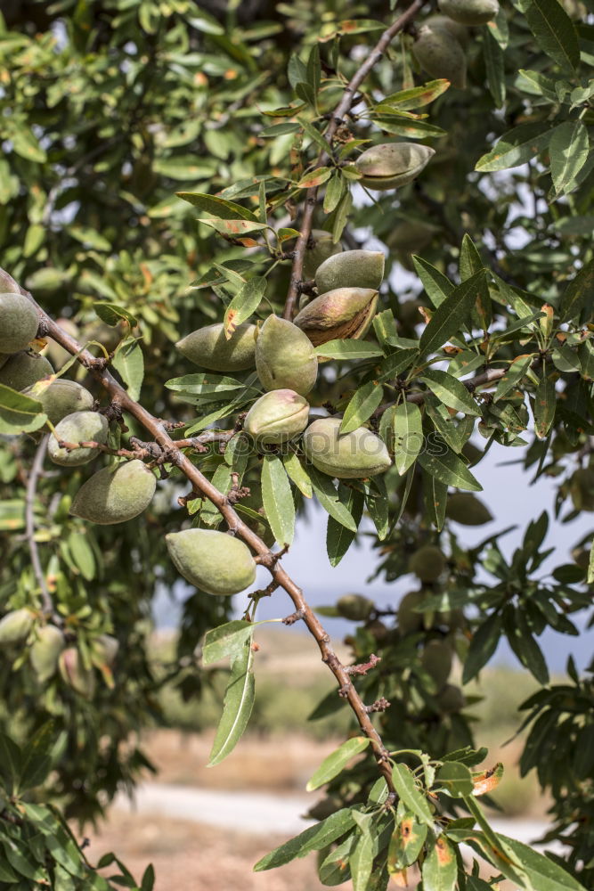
What's the distance from my viewpoint to the tree branch at (231,522)? Answer: 50.6 cm
What's the distance from my viewpoint to the green almond fruit at (212,560)? Answer: 48.9 cm
What's the distance from my viewpoint to the green leaf at (235,705)? Answer: 49.5 cm
What's the distance from my viewpoint to pixel (472,4)? Answer: 67.9 cm
What's the distance from my viewpoint to pixel (240,221)? Answer: 57.4 cm
What's the distance from my viewpoint to pixel (4,332)? Answer: 49.6 cm
